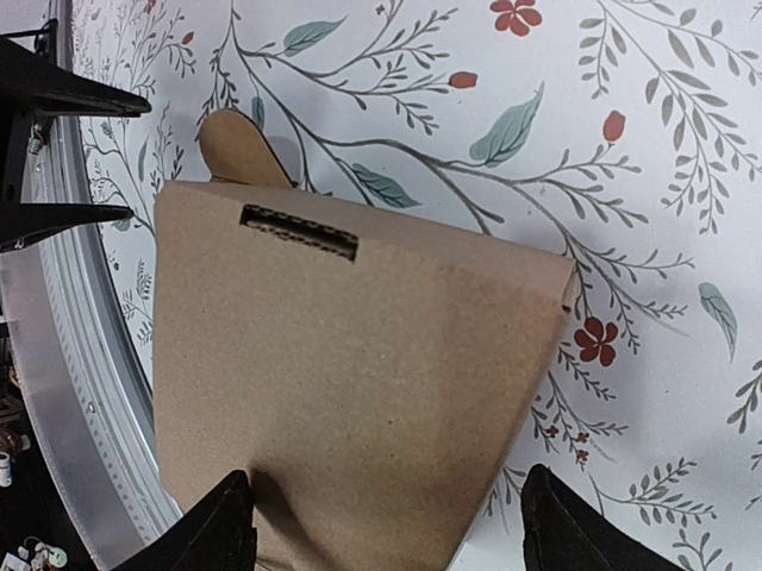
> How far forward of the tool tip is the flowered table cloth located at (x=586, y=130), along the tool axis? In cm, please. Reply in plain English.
4.8cm more.
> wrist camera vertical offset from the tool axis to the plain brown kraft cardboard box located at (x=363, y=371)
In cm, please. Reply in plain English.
Around 4.2cm up, I think.
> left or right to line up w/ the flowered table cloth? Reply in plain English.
Right.
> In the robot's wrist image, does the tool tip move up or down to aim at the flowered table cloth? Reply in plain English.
Needs to go up.
